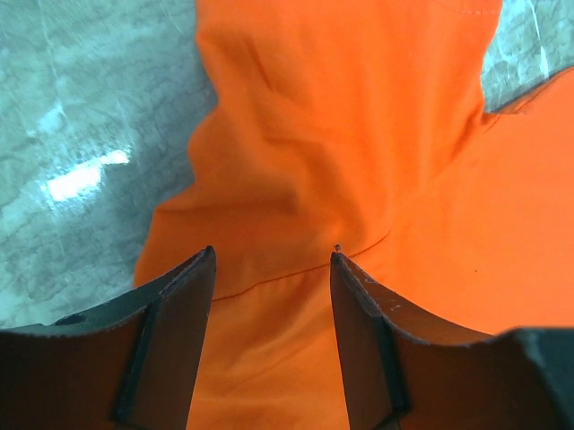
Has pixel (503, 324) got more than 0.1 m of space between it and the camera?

yes

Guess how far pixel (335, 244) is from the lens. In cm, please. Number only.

18.0

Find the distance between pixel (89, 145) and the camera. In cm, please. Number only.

14.1

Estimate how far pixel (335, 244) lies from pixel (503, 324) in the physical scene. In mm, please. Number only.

158

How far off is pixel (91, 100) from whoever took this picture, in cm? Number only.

13.8

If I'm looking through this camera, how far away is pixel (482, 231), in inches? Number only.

8.7

